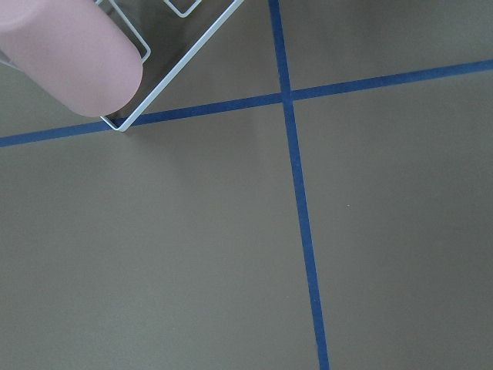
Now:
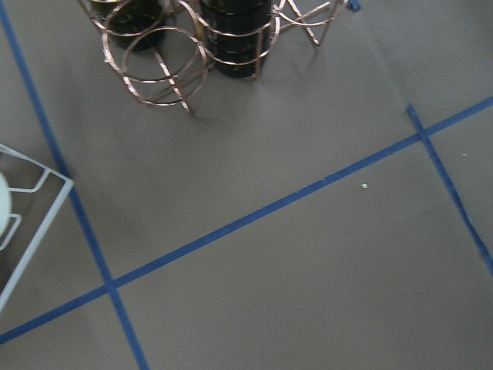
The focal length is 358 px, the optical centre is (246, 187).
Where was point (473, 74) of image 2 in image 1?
out of view
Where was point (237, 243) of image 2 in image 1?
[442, 91]
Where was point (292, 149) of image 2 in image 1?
out of view
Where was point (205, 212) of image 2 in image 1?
[417, 45]
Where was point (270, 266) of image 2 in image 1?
[472, 129]
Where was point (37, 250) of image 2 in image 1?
[219, 34]
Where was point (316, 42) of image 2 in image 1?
out of view
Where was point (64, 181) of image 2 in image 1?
out of view
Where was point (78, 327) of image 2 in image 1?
[241, 129]
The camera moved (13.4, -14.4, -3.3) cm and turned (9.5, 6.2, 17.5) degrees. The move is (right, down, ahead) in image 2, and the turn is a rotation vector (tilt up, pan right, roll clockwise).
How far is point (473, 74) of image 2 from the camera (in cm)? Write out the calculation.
Same point in image 1: out of view, so can't triangulate
Depth ~ 44.0 cm
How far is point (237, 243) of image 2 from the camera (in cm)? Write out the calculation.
Same point in image 1: (442, 91)
Lens distortion: small
Without the rotation = (442, 91) rotated by (-9.5, -6.2, -17.5) degrees = (363, 111)
Shift in y = 111 - 243 = -132 px
Pixels from centre = 111 - 187 = -76 px
Depth = (focal length * move down - pixels from centre * move ahead) / shift = (358 * (-14.4) - (-76) * (-3.3)) / (-132) = (-5155.2 - 250.8) / (-132) = -5406 / (-132) = 41.0 cm
